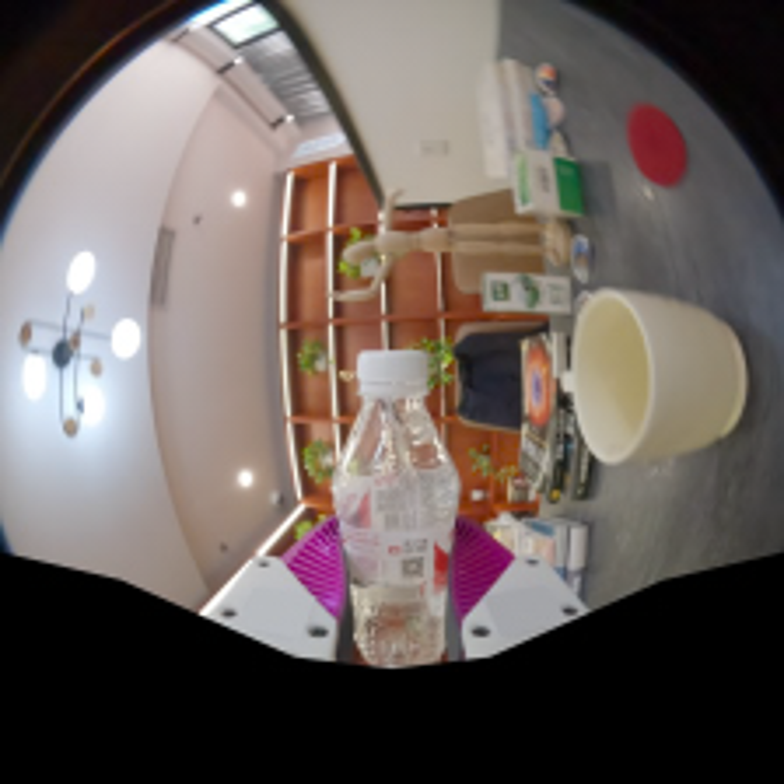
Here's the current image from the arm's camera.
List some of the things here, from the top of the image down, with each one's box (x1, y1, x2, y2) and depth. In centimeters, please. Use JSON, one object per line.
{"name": "green and white box", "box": [511, 150, 584, 217], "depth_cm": 26.7}
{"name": "wooden shelf", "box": [280, 158, 550, 522], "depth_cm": 228.7}
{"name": "wooden mannequin figure", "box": [332, 192, 542, 301], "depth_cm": 37.5}
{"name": "green potted plant", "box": [340, 228, 378, 280], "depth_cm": 217.5}
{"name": "green and white box", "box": [483, 273, 570, 315], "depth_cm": 37.6}
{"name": "green potted plant", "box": [410, 336, 455, 388], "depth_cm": 219.9}
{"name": "green potted plant", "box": [298, 340, 329, 374], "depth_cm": 243.3}
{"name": "green potted plant", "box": [301, 441, 336, 483], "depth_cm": 253.6}
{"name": "green potted plant", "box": [469, 444, 518, 483], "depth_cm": 245.6}
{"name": "green potted plant", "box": [294, 514, 329, 542], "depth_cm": 228.6}

